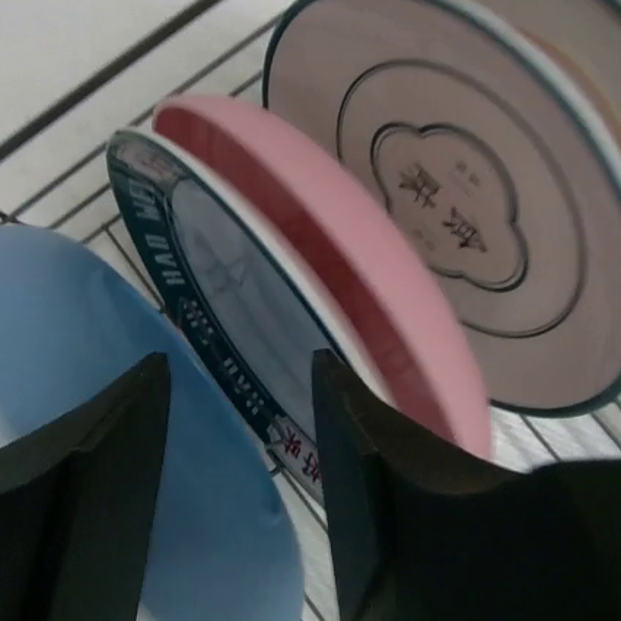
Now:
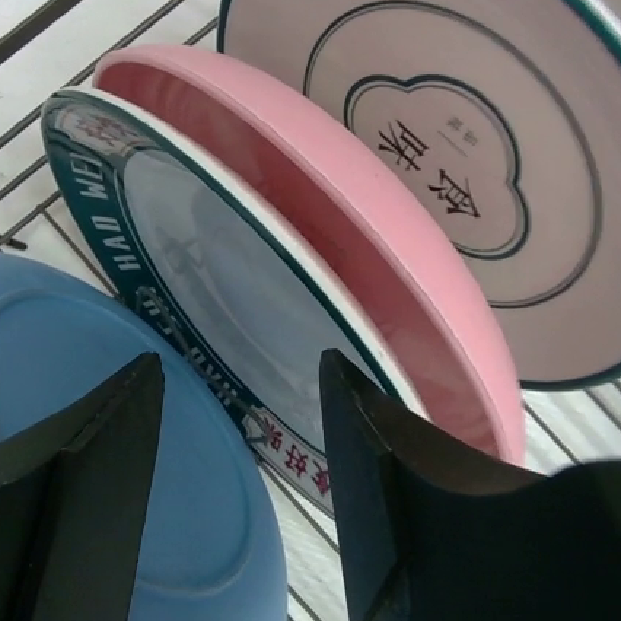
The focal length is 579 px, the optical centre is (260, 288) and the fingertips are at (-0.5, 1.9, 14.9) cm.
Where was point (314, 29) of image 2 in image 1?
[343, 82]
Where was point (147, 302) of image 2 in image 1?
[189, 314]
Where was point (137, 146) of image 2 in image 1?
[182, 177]
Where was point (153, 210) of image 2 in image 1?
[197, 233]
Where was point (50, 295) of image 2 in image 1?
[103, 296]
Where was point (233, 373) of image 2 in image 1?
[262, 384]
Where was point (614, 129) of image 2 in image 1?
[585, 181]
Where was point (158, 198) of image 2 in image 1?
[200, 223]
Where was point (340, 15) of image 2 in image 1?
[364, 70]
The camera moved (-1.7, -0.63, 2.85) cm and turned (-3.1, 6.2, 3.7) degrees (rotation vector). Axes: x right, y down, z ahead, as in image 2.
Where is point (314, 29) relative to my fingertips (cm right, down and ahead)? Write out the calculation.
In image 1: (343, 82)
Lens distortion: small
Without the rotation = (343, 82) rotated by (3.1, -6.2, -3.7) degrees = (266, 45)
Shift in x = 266 - 314 = -48 px
Pixels from centre = 266 - 260 = 6 px
Depth = (focal length * move right - pixels from centre * move ahead) / shift = (579 * (-1.7) - 6 * 2.85) / (-48) = (-984.3 - 17.1) / (-48) = -1001.4 / (-48) = 20.9 cm
Right of the camera = (x - centre x) * depth / focal length = (314 - 260) * 20.9 / 579 = 1.9 cm
Down from the camera = (y - centre y) * depth / focal length = (29 - 288) * 20.9 / 579 = -9.3 cm
From the fingertips = (right, down, depth) - fingertips = (1.9, -9.3, 20.9) - (-0.5, 1.9, 14.9) = (2.4, -11.2, 6.0) cm
Between the fingers? no
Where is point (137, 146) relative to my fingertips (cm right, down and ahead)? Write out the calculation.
In image 1: (182, 177)
Lens distortion: small
Without the rotation = (182, 177) rotated by (3.1, -6.2, -3.7) degrees = (107, 149)
Shift in x = 107 - 137 = -30 px
Pixels from centre = 107 - 260 = -153 px
Depth = (focal length * move right - pixels from centre * move ahead) / shift = (579 * (-1.7) - (-153) * 2.85) / (-30) = (-984.3 - (-436.05)) / (-30) = -548.25 / (-30) = 18.3 cm
Right of the camera = (x - centre x) * depth / focal length = (137 - 260) * 18.3 / 579 = -3.9 cm
Down from the camera = (y - centre y) * depth / focal length = (146 - 288) * 18.3 / 579 = -4.5 cm
From the fingertips = (right, down, depth) - fingertips = (-3.9, -4.5, 18.3) - (-0.5, 1.9, 14.9) = (-3.4, -6.4, 3.4) cm
Between the fingers? no
